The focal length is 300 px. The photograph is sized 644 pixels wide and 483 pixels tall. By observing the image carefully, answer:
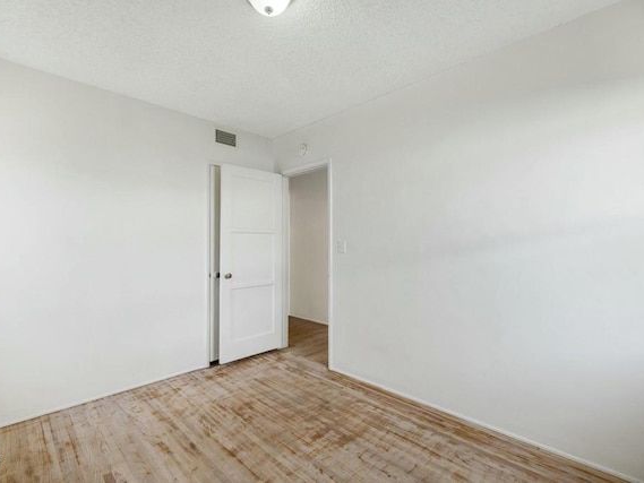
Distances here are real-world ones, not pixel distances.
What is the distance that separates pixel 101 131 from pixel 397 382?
3.31 metres

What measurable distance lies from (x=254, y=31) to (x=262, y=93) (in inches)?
30.8

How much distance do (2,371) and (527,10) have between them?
4110mm

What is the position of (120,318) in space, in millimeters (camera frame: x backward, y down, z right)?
(-2568, 670, -1759)

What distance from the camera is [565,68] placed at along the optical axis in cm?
187

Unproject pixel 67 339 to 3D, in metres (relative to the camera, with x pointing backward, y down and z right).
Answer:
(-2.31, 0.78, -2.01)

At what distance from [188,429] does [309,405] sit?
0.90m

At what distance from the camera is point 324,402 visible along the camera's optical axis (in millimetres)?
2461

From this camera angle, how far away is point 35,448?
1851 mm

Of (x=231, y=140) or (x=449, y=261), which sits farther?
(x=231, y=140)

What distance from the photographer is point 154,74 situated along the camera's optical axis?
90.3 inches

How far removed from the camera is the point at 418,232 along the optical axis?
2.48 meters

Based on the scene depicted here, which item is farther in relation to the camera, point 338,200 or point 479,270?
point 338,200

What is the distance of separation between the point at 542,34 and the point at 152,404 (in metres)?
3.83

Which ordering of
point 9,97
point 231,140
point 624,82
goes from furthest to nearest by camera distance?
point 231,140 > point 9,97 > point 624,82

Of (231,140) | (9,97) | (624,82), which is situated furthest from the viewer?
(231,140)

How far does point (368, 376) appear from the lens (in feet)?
9.18

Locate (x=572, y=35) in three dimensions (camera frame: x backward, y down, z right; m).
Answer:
(-1.85, -1.24, 1.50)

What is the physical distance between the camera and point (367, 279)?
281cm

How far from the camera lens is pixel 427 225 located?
243 cm

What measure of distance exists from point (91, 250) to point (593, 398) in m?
3.62

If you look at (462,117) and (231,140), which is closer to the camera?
(462,117)

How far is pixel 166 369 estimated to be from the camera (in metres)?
2.84
